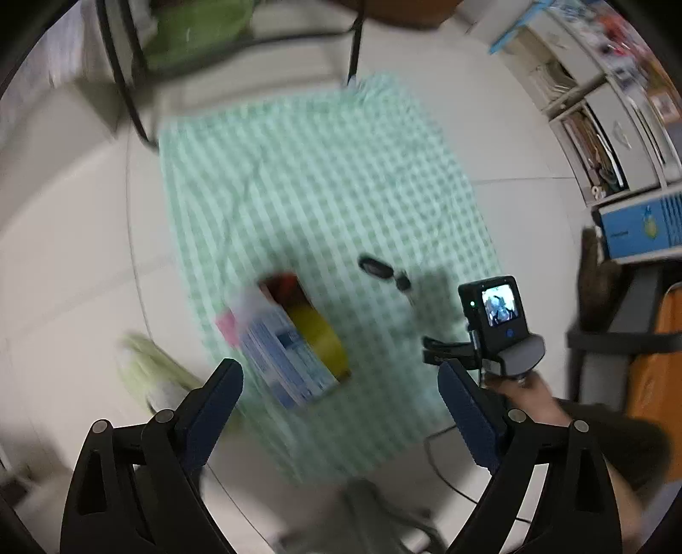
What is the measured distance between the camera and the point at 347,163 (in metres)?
0.45

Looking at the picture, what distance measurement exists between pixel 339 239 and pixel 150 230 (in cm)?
33.8

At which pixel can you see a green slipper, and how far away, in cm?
(149,366), 30.9 cm

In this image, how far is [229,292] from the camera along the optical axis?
0.39m

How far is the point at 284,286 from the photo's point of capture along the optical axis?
302mm

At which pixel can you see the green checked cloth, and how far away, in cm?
(307, 179), 43.0 cm

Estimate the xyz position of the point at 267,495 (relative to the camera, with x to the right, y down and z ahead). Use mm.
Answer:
(-131, 375, 354)

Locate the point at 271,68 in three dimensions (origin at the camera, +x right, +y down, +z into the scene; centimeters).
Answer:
(-16.5, -52.6, 45.5)

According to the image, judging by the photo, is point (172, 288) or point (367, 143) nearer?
point (172, 288)

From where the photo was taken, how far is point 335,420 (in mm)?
395

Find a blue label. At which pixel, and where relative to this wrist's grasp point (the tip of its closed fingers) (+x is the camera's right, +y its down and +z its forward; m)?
[281,353], offset (-0.051, 0.023, 0.091)

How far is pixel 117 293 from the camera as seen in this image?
0.34 m

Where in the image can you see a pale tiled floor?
[76,238]

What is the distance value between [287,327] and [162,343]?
27.9 cm

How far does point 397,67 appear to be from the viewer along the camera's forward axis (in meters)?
0.52

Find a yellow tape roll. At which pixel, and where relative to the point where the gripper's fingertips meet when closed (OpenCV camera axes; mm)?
(323, 336), offset (-17, 18, 153)

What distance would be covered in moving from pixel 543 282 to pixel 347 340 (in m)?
0.55

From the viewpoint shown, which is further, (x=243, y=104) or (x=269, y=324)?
(x=243, y=104)

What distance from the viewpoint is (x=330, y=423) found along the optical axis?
0.39m

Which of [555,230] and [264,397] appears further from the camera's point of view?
[555,230]

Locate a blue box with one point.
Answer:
(640, 225)

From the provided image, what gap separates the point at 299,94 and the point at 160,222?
0.39 metres

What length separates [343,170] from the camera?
447 millimetres
